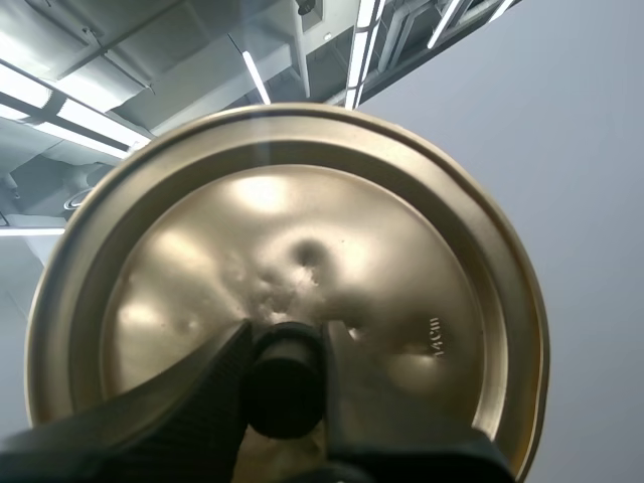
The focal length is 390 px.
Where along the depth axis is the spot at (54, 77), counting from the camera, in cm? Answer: 207.5
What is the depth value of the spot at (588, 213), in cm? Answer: 44.3
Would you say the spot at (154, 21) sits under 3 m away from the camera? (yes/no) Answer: Yes
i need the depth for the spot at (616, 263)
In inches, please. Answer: 16.6
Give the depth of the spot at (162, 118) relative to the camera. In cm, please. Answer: 277.8
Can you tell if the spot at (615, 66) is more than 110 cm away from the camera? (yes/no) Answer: No
